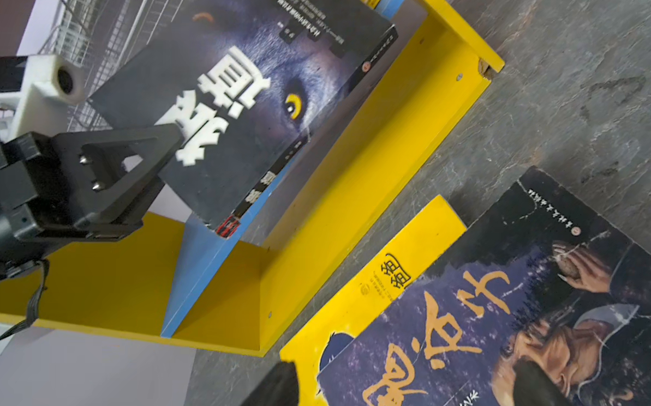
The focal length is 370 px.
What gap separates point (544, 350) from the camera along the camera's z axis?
7.71 inches

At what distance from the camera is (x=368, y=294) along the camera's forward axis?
0.33m

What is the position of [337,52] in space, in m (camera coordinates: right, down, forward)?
(0.011, -0.108, 0.277)

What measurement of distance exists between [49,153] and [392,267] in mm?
247

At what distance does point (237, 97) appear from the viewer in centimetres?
29.0

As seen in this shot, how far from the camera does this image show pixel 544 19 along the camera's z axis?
0.33 meters

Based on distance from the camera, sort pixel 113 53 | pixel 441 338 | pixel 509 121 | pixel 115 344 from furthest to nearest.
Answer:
pixel 115 344, pixel 113 53, pixel 509 121, pixel 441 338

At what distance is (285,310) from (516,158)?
15.16 inches

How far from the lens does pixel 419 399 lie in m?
0.24

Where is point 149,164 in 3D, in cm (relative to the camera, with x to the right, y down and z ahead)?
(-11.4, -2.6, 27.8)

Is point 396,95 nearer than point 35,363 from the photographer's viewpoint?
Yes

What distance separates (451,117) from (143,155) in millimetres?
285

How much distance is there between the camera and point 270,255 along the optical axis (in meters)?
0.69

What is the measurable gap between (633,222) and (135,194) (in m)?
0.34

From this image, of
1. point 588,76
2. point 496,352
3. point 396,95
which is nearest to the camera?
point 496,352

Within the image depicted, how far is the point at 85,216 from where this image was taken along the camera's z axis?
0.27 metres

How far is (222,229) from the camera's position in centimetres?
28.0

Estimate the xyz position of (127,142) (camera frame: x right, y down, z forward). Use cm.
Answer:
(-13.1, -4.1, 28.5)

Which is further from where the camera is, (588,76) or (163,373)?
(163,373)

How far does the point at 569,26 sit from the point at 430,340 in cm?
29.4

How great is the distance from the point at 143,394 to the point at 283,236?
1.349 ft

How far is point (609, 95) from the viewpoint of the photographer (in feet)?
0.81

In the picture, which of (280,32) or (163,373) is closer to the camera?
(280,32)
